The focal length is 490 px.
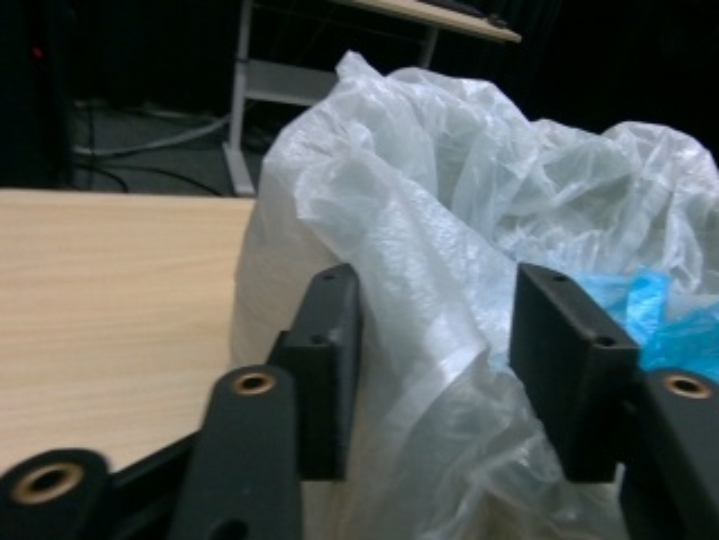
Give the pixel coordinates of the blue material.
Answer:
(708,343)

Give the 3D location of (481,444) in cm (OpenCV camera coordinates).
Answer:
(2.1, 3.0, 8.2)

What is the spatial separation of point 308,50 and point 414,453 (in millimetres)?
2302

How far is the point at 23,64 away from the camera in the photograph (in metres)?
1.288

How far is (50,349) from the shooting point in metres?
0.323

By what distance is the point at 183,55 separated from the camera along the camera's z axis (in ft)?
7.130

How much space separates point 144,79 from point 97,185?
0.701 m

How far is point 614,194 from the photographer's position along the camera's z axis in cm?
21.6

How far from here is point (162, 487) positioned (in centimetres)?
6.3

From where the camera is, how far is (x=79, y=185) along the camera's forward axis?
1.723 metres

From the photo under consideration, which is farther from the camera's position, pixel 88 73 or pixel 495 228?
pixel 88 73

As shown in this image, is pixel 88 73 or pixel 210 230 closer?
pixel 210 230

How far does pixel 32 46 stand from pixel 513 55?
1.795m

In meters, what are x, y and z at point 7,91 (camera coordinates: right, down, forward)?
(-0.893, -0.456, 1.306)

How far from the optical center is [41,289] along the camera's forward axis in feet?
1.186

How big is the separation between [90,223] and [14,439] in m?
0.209

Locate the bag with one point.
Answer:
(425,226)

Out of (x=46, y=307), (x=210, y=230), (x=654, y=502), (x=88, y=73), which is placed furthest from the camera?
(x=88, y=73)

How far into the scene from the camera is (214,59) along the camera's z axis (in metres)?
2.212
